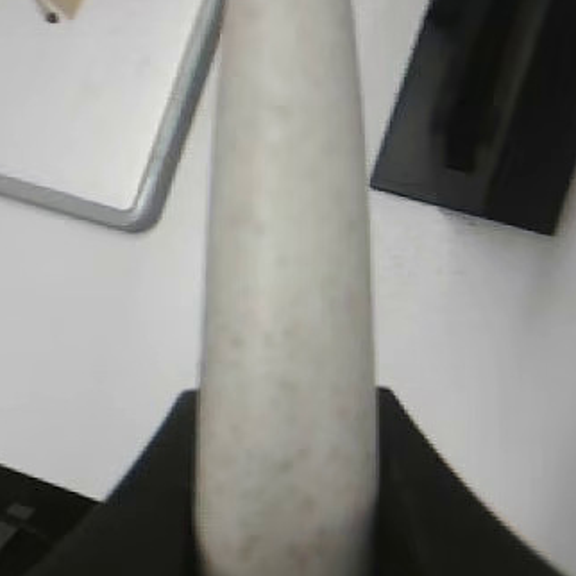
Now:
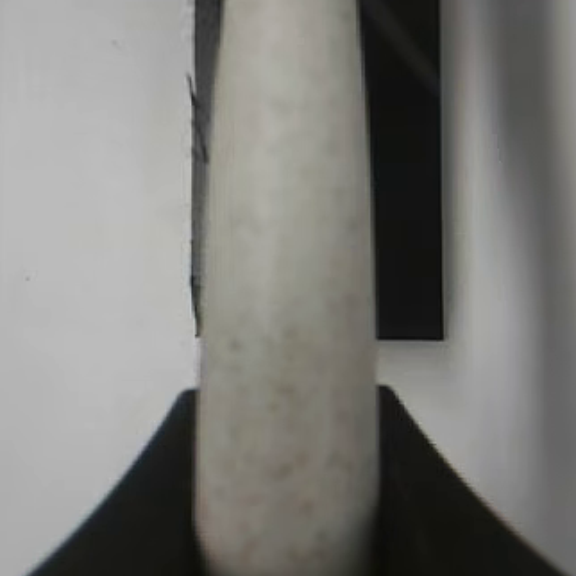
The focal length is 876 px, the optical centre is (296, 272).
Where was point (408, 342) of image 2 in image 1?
[528, 236]
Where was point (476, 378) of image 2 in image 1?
[571, 277]
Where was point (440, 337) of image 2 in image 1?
[551, 232]
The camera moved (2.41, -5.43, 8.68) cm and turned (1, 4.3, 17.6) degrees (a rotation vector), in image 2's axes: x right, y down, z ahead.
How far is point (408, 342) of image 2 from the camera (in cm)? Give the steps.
Match in image 1: (528, 236)
Lens distortion: small
Without the rotation = (528, 236) rotated by (-1, -4.3, -17.6) degrees = (441, 194)
Disparity in y = 194 - 342 = -148 px
Pixels from centre = 194 - 272 = -78 px
Depth = (focal length * move down - pixels from centre * move ahead) / disparity = (876 * (-5.43) - (-78) * 8.68) / (-148) = (-4756.68 - (-677.04)) / (-148) = -4079.64 / (-148) = 27.6 cm
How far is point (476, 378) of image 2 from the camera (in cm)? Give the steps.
Match in image 1: (571, 277)
Lens distortion: small
Without the rotation = (571, 277) rotated by (-1, -4.3, -17.6) degrees = (492, 220)
Disparity in y = 220 - 378 = -158 px
Pixels from centre = 220 - 272 = -52 px
Depth = (focal length * move down - pixels from centre * move ahead) / disparity = (876 * (-5.43) - (-52) * 8.68) / (-158) = (-4756.68 - (-451.36)) / (-158) = -4305.32 / (-158) = 27.2 cm
